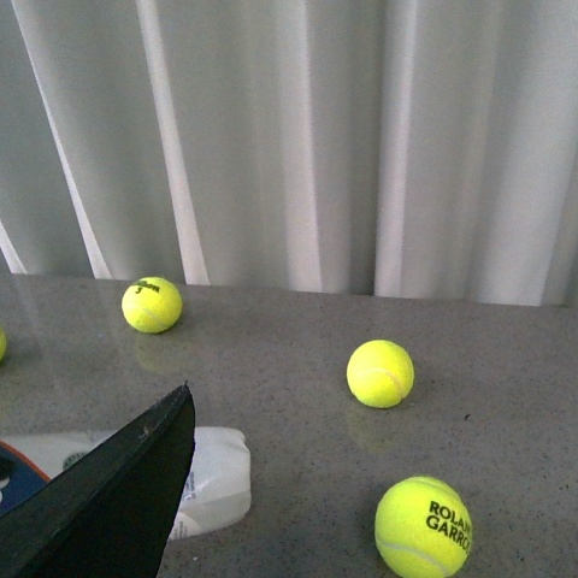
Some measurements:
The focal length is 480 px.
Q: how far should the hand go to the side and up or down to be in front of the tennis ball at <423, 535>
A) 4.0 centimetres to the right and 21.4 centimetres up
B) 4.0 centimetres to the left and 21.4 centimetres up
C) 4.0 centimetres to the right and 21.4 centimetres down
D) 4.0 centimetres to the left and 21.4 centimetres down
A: C)
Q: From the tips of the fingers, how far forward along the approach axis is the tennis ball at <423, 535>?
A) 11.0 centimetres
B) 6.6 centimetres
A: A)
